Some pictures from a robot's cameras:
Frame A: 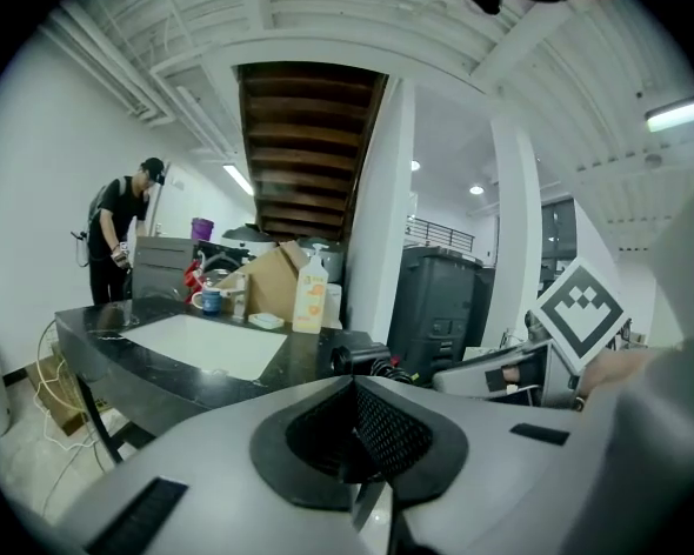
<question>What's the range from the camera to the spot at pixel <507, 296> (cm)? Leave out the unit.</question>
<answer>91.9</answer>
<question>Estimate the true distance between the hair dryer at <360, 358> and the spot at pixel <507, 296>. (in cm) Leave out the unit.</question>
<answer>118.9</answer>
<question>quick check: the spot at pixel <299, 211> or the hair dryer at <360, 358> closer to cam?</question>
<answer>hair dryer at <360, 358></answer>
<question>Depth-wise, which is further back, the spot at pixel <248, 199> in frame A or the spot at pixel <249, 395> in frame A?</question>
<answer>spot at pixel <248, 199> in frame A</answer>
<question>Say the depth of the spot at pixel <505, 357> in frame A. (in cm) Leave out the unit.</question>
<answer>12.3</answer>
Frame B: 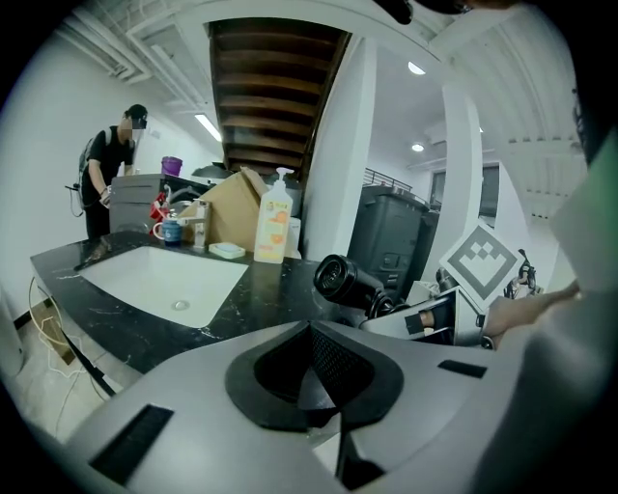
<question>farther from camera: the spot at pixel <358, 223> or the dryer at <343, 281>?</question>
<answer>spot at pixel <358, 223></answer>
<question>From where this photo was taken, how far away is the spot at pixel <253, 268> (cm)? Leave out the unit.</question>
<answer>40.3</answer>
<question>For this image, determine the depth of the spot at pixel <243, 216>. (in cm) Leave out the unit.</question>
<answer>49.2</answer>
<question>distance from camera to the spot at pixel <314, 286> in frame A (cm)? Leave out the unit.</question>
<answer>58.5</answer>
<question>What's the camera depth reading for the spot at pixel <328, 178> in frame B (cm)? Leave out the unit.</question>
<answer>115.1</answer>
